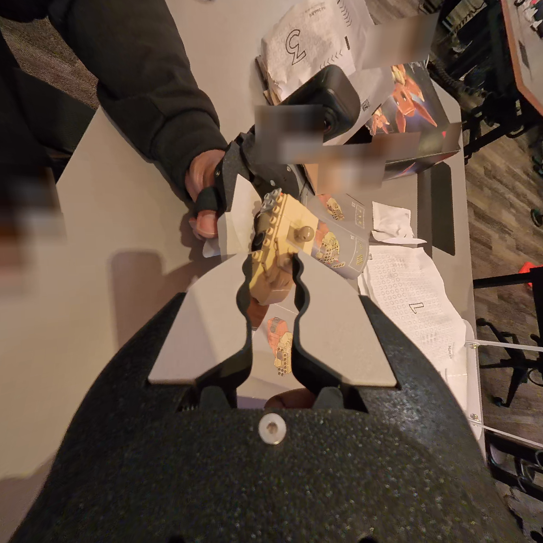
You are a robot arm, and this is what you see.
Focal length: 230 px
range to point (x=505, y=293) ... 229 cm
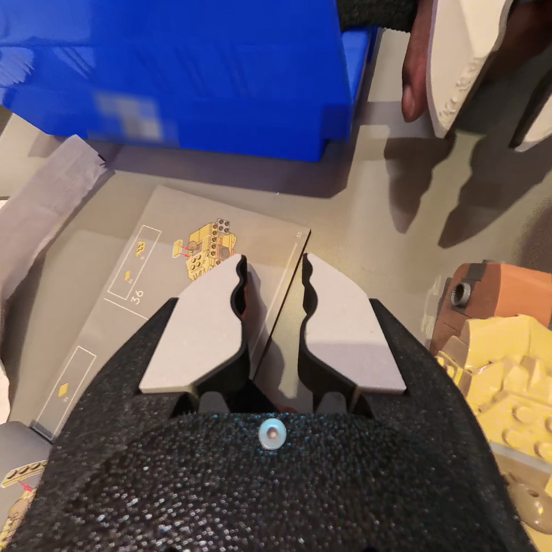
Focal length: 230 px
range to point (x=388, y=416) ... 6 cm
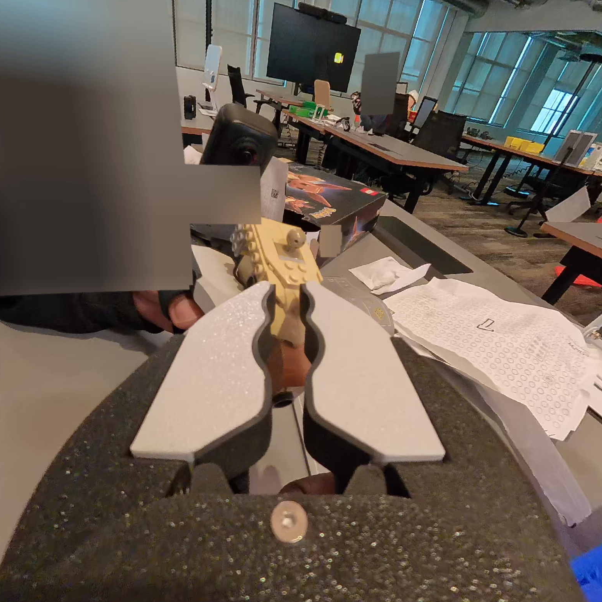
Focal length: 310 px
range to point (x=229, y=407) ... 7 cm
